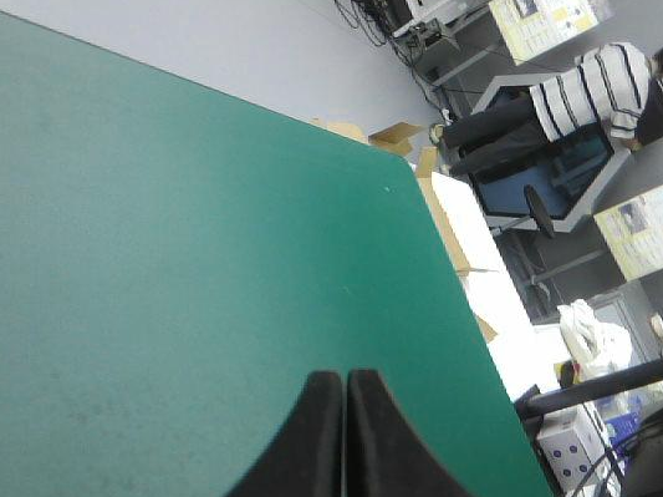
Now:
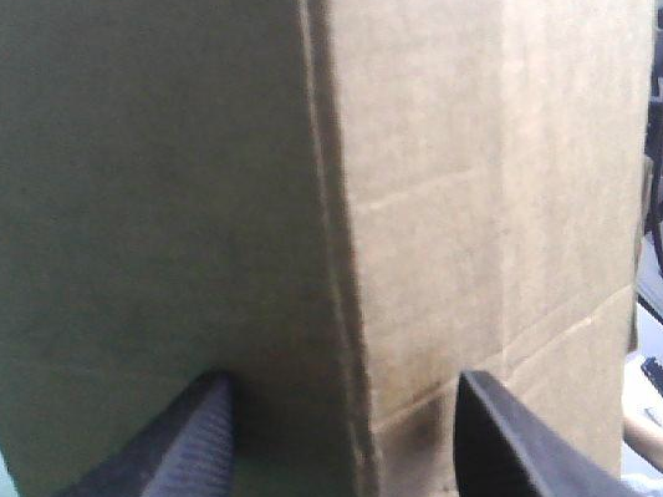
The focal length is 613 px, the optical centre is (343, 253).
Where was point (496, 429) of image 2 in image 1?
on the gripper
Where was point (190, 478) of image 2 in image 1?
on the gripper
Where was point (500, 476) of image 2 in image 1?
on the gripper
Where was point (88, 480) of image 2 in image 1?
on the gripper
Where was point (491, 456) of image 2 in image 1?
on the gripper
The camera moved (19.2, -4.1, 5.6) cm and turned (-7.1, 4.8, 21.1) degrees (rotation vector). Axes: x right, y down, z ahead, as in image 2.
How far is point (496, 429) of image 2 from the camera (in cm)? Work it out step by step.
Match in image 1: it moves with the camera, so can't triangulate
Estimated depth: about 9.3 cm
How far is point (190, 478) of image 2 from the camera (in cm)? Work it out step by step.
Match in image 1: it moves with the camera, so can't triangulate
Estimated depth: about 9.1 cm
